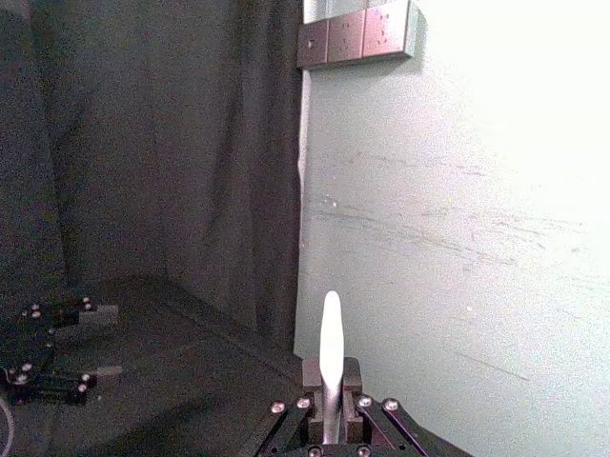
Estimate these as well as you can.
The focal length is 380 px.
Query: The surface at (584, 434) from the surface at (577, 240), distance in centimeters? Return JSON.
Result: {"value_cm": 29.5}
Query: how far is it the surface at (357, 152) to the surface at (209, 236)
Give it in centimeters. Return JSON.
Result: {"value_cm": 37.5}
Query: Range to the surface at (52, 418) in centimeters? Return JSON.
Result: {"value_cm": 38.5}
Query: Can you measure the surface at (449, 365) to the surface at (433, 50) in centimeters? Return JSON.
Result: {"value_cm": 56.6}
